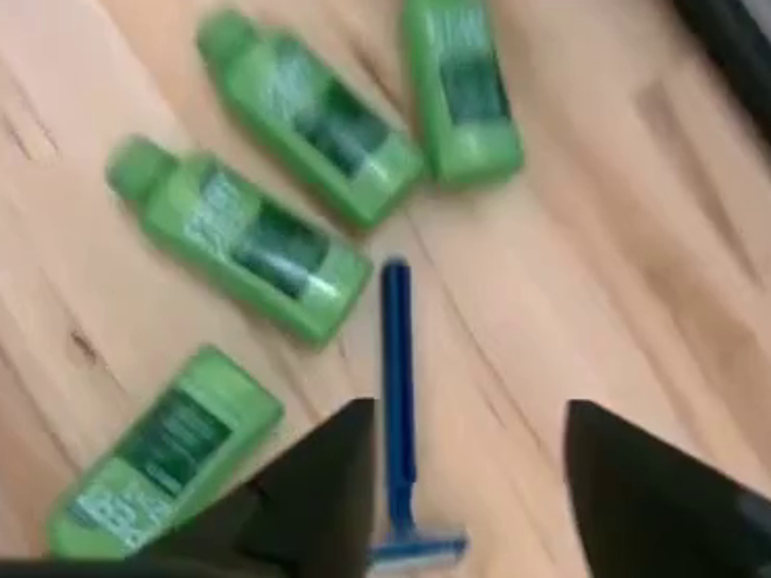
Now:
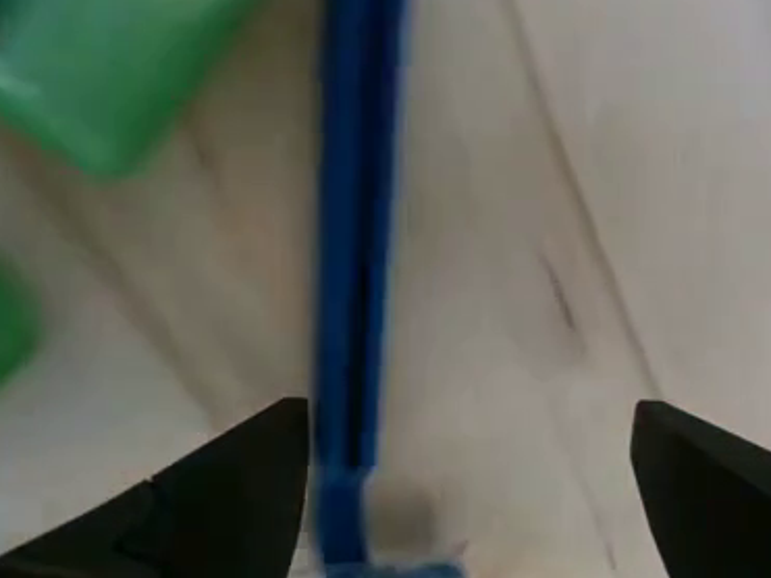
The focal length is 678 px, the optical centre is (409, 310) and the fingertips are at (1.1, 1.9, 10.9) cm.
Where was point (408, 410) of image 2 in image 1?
[428, 449]
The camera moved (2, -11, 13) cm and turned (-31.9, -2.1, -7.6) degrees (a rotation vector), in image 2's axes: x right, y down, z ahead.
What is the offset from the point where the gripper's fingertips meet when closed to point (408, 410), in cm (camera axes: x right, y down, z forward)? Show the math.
Same point in image 1: (428, 449)
Lens distortion: small
Without the rotation = (428, 449) rotated by (31.9, 2.1, 7.6) degrees = (462, 63)
Disparity in y = 63 - 410 = -347 px
Pixels from centre = 63 - 310 = -247 px
Depth = (focal length · move down - pixels from centre · move ahead) / disparity = (678 · (-11) - (-247) · 13) / (-347) = (-7458 - (-3211)) / (-347) = -4247 / (-347) = 12.2 cm
Right of the camera = (x - centre x) · depth / focal length = (408 - 409) · 12.2 / 678 = 0.0 cm
Down from the camera = (y - centre y) · depth / focal length = (410 - 310) · 12.2 / 678 = 1.8 cm
From the fingertips = (right, down, depth) - fingertips = (0.0, 1.8, 12.2) - (1.1, 1.9, 10.9) = (-1.1, -0.1, 1.3) cm
Would the fingertips close on that exact spot? maybe
